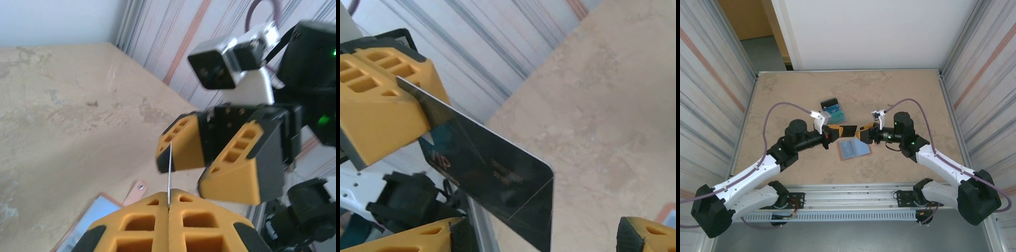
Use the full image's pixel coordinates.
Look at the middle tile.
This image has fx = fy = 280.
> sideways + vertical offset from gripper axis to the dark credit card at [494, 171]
Move the gripper 0.7 inches left and 0.5 inches up.
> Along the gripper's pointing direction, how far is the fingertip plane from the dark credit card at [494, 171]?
It's 0.6 inches.
